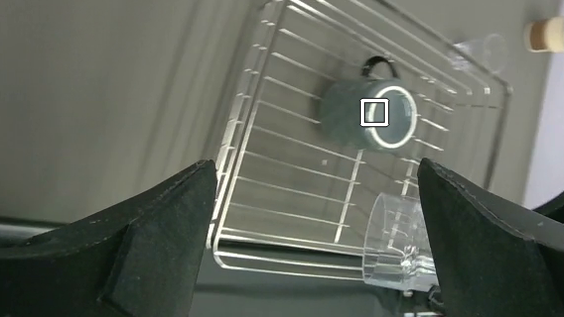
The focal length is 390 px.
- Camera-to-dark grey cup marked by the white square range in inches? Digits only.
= 16.7
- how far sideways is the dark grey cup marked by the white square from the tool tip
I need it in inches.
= 2.5 right
